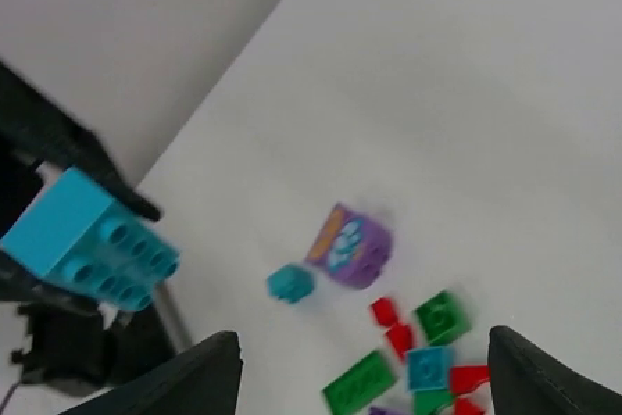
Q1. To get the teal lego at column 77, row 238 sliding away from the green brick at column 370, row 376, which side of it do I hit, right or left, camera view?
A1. Right

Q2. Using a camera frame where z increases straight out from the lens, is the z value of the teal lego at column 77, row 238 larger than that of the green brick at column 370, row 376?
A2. No

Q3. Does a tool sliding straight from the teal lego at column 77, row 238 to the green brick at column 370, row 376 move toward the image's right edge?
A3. Yes

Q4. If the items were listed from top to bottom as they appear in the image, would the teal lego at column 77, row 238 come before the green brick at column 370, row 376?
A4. Yes

